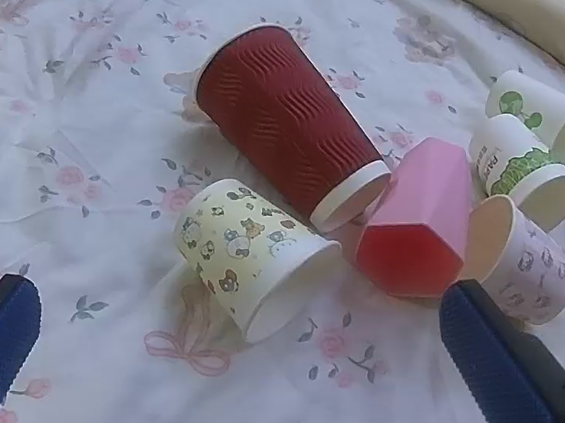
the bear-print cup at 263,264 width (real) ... 5.6 centimeters
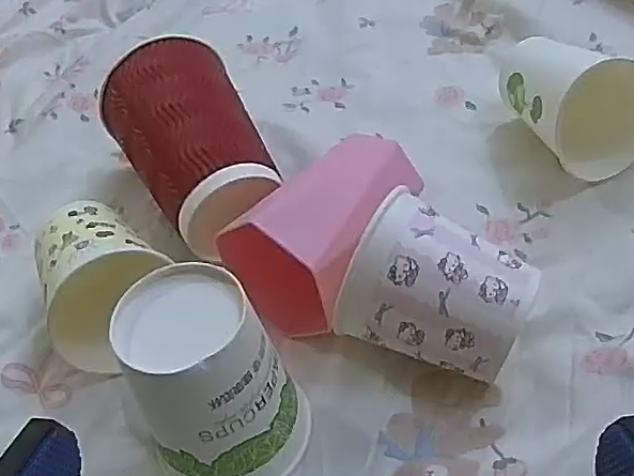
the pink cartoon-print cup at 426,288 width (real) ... 7.1 centimeters
